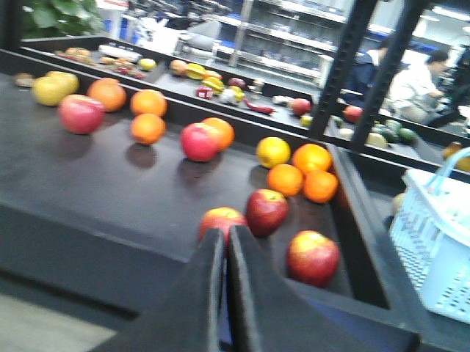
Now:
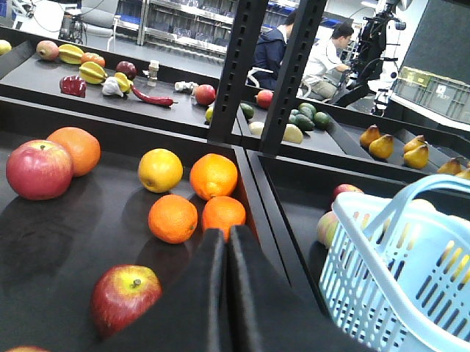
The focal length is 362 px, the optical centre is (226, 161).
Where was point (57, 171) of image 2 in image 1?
[212, 142]
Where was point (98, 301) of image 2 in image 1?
[252, 203]
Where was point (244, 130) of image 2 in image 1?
[335, 133]
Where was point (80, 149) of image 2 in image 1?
[221, 132]
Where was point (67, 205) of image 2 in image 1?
[214, 167]
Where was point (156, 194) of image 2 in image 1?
[269, 169]
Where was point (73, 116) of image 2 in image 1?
[210, 113]
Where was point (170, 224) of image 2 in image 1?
[283, 181]
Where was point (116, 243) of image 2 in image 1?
[247, 190]
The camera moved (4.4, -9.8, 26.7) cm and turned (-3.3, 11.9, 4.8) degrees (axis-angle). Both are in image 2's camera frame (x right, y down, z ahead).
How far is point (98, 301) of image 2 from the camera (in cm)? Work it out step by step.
In image 1: (252, 203)
Lens distortion: small
Without the rotation = (252, 203) rotated by (3.3, -11.9, -4.8) degrees = (179, 183)
Disparity in y = 183 − 301 = -118 px
Pixels from centre = 183 − 161 = 22 px
Depth = (focal length × move down − pixels from centre × move ahead) / disparity = (362 × (-9.8) − 22 × 26.7) / (-118) = (-3547.6 − 587.4) / (-118) = -4135 / (-118) = 35.0 cm
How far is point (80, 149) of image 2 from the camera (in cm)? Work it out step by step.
In image 1: (221, 132)
Lens distortion: small
Without the rotation = (221, 132) rotated by (3.3, -11.9, -4.8) degrees = (141, 114)
Disparity in x = 141 − 80 = 61 px
Pixels from centre = 141 − 226 = -85 px
Depth = (focal length × move right − pixels from centre × move ahead) / disparity = (362 × 4.4 − (-85) × 26.7) / 61 = (1592.8 − (-2269.5)) / 61 = 3862.3 / 61 = 63.3 cm
